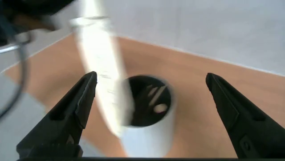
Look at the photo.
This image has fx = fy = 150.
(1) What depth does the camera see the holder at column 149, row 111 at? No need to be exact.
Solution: 0.30 m
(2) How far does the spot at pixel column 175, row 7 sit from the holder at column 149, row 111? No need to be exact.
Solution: 0.53 m
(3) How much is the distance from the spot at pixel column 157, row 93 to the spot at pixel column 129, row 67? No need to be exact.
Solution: 0.45 m
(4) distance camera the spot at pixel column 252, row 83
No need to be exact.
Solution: 0.58 m
